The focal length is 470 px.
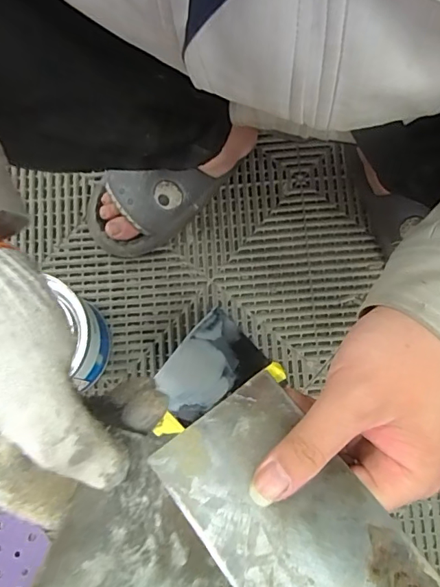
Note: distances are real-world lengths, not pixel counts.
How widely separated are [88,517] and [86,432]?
0.146 feet

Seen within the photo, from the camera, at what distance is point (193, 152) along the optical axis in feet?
1.907

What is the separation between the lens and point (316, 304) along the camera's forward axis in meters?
0.646

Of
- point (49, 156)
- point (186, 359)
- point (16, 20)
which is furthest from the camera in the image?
point (186, 359)

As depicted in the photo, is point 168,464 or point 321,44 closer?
point 321,44

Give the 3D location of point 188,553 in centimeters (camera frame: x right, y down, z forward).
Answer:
(-1.4, 11.7, 20.1)

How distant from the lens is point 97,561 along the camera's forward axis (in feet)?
0.637

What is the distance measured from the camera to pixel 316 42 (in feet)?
0.649

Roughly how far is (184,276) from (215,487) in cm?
48.1

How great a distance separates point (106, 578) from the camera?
0.191m

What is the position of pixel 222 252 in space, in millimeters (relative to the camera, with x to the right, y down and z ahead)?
(5, -56, 681)

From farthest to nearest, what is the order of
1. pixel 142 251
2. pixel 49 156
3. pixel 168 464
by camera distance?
pixel 142 251 > pixel 49 156 > pixel 168 464

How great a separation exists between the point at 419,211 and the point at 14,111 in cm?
44.1

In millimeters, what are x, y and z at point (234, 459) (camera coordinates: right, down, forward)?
(7, 82, 221)

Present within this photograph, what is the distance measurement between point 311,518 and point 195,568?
0.057 metres

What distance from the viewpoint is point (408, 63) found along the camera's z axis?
8.34 inches

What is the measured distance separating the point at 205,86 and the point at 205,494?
0.204 m

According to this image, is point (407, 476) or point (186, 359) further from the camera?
point (186, 359)

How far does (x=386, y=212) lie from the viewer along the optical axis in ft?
2.079

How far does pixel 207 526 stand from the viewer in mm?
208

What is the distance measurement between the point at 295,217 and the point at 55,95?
0.382 meters

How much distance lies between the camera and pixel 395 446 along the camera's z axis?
0.201 meters

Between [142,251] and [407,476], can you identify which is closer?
[407,476]
